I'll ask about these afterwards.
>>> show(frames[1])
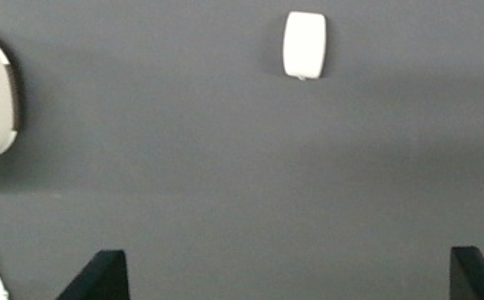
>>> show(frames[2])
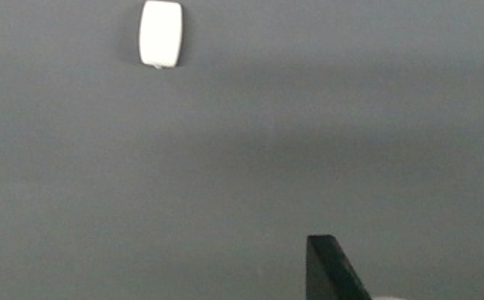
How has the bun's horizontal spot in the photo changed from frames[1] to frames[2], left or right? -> left
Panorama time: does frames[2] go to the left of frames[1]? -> no
